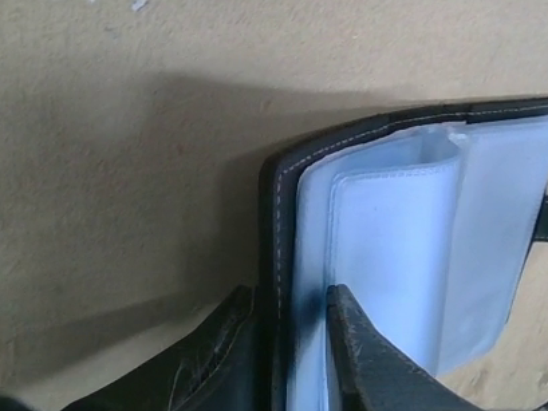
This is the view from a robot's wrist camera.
Q: For this image, determine the depth of the tan fibreboard table seen at (16,35). Answer in inches. Number only.
A: 4.2
Q: For this image, determine the depth of the spot at pixel (362,280). Answer in inches. Number only.
A: 6.4
Q: For this image, determine the depth of the small black folding card holder seen at (418,234). Answer in inches. Number only.
A: 6.6
